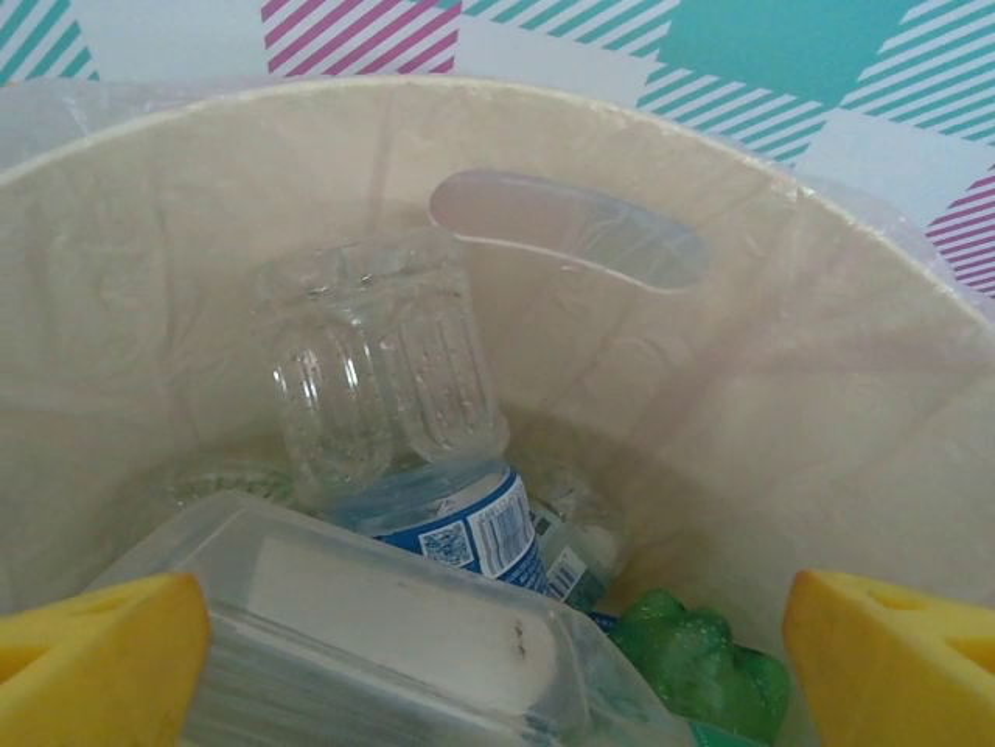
Operator: How far should the end effector advance along its axis to be level with the blue label at (479, 531)?
(1) 2 cm (2) 3 cm (3) 6 cm (4) 4 cm
Robot: (3) 6 cm
